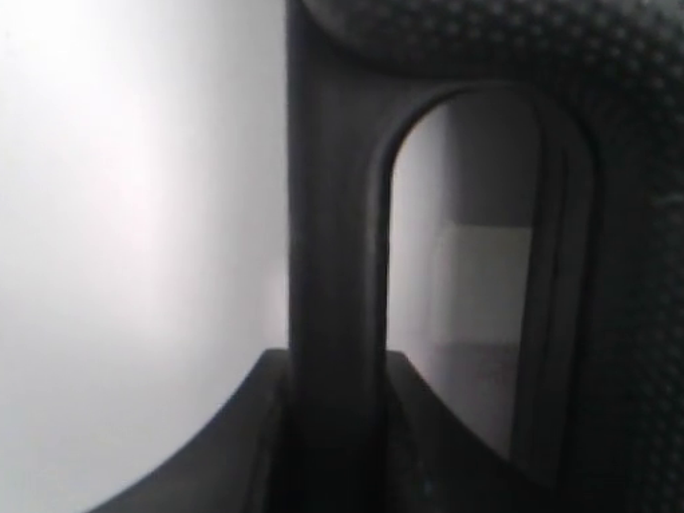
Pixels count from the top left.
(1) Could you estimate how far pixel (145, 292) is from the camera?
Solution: 13.2cm
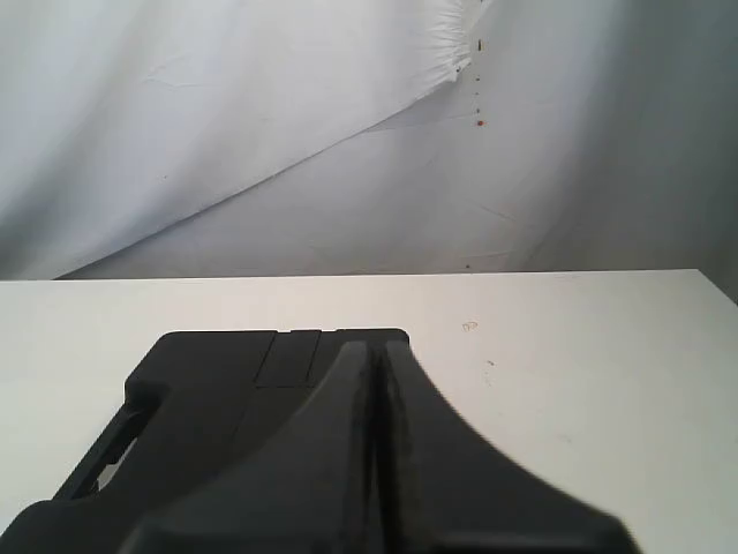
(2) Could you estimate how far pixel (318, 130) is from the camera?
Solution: 97.3cm
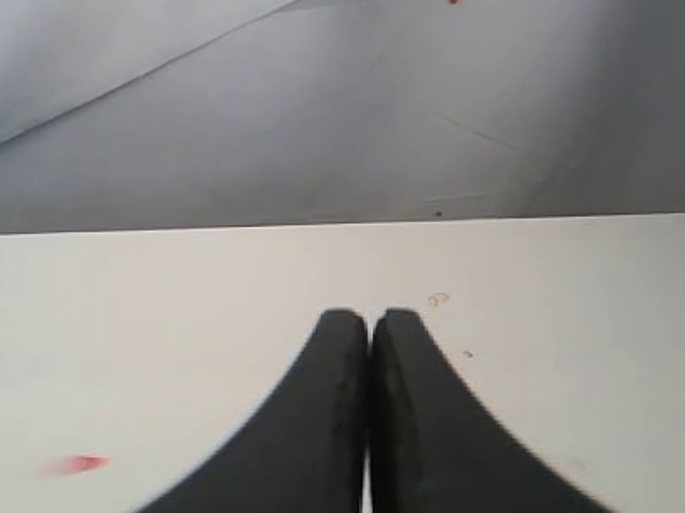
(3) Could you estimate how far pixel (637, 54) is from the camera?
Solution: 100.4cm
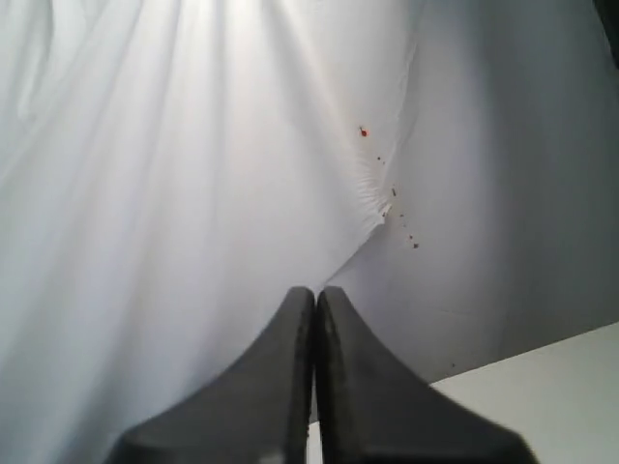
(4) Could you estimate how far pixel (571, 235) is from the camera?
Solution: 99.7cm
